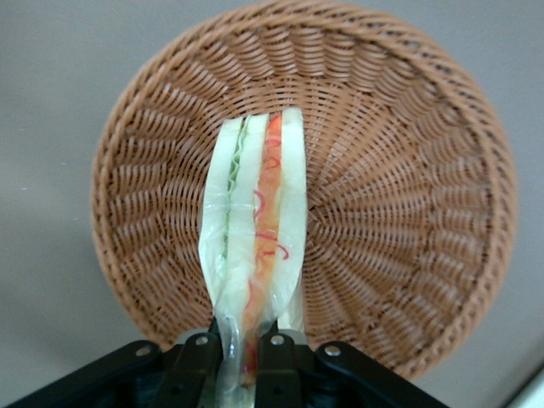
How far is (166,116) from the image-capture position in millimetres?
240

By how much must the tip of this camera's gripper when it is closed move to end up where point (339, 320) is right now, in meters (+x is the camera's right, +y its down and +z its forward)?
(0.069, 0.045, 0.123)

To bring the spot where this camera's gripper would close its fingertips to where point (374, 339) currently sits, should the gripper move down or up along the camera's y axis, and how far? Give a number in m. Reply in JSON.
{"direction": "down", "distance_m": 0.056}

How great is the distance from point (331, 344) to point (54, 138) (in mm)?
292

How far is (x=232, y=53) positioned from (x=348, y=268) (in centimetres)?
18.7

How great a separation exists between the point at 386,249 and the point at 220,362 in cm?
18.4

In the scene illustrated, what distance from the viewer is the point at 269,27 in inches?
8.01

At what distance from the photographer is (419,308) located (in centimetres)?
25.8

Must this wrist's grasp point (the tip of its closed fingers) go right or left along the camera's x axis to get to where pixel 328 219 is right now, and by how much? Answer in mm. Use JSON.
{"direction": "right", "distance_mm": 56}

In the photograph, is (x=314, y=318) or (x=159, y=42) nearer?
(x=159, y=42)

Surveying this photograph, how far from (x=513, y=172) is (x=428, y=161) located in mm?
56

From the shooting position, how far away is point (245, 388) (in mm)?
121

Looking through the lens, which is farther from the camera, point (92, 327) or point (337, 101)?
point (92, 327)

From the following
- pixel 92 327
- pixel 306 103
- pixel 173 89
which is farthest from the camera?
pixel 92 327

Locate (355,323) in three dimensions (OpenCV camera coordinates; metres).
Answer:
(0.070, 0.099, 0.283)

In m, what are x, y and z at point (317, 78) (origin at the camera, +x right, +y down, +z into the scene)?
(0.032, -0.096, 0.242)

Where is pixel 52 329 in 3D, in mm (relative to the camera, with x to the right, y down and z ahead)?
(-227, 124, 335)

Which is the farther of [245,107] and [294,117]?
[245,107]

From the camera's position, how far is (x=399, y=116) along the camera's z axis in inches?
9.40

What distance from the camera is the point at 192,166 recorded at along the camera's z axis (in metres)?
0.267

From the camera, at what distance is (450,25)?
238mm

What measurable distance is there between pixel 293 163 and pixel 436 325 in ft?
0.559

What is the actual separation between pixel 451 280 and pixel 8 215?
387mm

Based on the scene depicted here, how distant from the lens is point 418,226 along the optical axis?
26.1 centimetres

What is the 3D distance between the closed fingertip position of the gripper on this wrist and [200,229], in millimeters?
126

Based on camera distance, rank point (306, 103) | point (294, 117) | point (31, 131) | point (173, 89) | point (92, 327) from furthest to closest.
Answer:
1. point (92, 327)
2. point (31, 131)
3. point (306, 103)
4. point (173, 89)
5. point (294, 117)

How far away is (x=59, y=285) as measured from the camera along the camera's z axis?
32.1 cm
